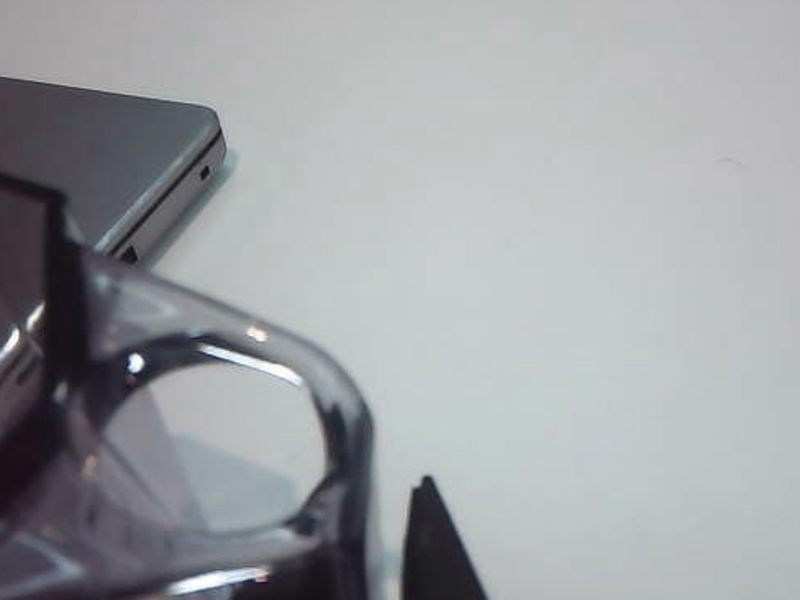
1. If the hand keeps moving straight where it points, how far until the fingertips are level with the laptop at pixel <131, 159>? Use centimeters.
14.7 cm
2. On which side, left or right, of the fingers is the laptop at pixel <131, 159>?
Left
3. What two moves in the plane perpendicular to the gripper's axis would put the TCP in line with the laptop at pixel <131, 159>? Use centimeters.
Left: 9.5 cm, down: 2.7 cm
